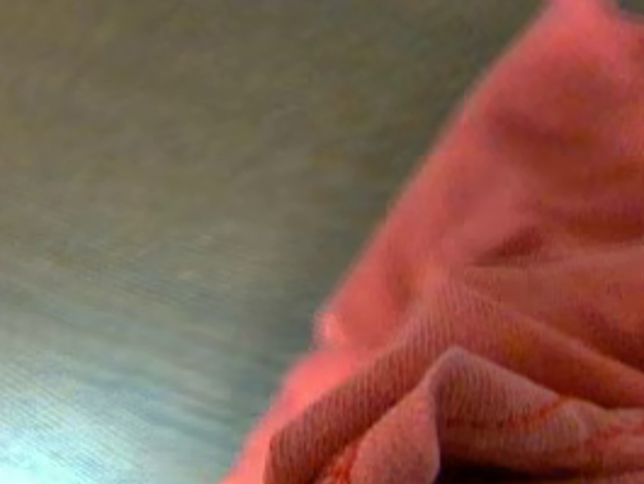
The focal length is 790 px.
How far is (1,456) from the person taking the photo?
0.276 meters

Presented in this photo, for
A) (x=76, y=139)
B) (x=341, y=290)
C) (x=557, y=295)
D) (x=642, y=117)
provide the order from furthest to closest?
(x=76, y=139) → (x=341, y=290) → (x=642, y=117) → (x=557, y=295)

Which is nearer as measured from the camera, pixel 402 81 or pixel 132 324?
pixel 402 81

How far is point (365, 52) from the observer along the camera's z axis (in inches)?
9.48

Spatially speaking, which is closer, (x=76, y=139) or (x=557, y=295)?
(x=557, y=295)

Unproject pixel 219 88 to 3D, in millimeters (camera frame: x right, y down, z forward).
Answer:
(-34, -50, 260)

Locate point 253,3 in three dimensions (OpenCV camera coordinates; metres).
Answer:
(-0.022, -0.077, 0.259)

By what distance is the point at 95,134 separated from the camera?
27.8cm

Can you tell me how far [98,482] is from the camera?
0.847 ft

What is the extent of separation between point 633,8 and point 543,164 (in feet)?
0.162

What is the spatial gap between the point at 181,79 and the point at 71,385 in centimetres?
11.1

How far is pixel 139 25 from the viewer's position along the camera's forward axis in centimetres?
27.7

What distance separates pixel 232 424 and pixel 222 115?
0.324 feet

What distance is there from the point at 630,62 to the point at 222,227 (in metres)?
0.127

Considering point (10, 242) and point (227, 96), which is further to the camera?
point (10, 242)

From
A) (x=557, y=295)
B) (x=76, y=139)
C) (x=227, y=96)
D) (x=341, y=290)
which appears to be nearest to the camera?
(x=557, y=295)

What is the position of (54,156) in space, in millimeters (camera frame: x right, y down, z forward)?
(-97, -31, 284)

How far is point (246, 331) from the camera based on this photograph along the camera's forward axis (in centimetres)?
24.4

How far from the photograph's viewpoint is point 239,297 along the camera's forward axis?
24.7cm

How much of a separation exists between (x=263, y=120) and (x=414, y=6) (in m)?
0.057

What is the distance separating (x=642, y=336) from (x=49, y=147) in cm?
21.2

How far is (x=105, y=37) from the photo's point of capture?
0.282m

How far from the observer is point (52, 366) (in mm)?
272
